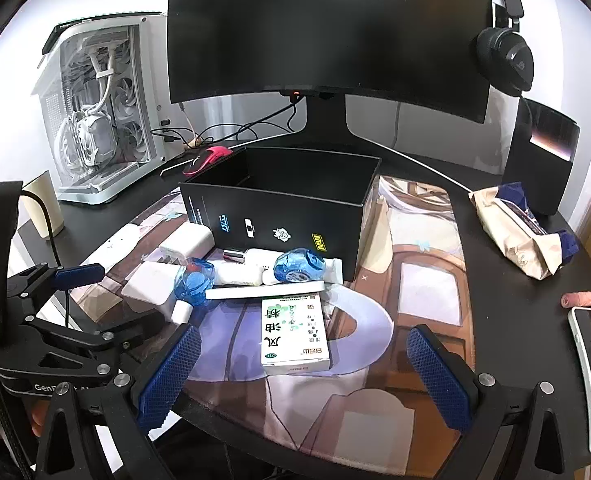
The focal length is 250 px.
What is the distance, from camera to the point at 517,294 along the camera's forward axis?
174 mm

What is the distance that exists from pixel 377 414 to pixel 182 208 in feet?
1.109

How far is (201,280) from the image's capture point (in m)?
0.178

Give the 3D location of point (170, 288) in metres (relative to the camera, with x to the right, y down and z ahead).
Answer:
(-0.099, 0.037, 0.179)

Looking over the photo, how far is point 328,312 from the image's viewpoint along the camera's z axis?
18.2cm

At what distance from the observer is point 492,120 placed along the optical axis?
395mm

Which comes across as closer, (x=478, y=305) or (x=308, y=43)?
(x=478, y=305)

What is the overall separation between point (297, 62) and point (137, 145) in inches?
16.52

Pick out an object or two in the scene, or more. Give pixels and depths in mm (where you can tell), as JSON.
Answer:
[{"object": "green-and-white medicine box", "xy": [294, 333], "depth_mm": 147}, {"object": "crumpled paper bag", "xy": [518, 230], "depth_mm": 213}, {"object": "white computer case", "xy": [100, 115]}, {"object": "dark monitor", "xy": [330, 34]}]

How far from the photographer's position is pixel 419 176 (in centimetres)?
38.9

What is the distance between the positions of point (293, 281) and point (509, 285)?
221 mm

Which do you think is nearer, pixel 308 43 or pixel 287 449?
pixel 287 449

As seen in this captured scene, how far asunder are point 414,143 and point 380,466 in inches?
22.99

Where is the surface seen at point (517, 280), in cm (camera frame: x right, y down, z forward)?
(23.9, 3.9, 18.8)

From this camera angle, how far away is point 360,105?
0.493 meters

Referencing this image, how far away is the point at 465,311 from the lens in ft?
0.549

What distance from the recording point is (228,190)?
0.201 metres

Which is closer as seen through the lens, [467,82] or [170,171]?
[467,82]
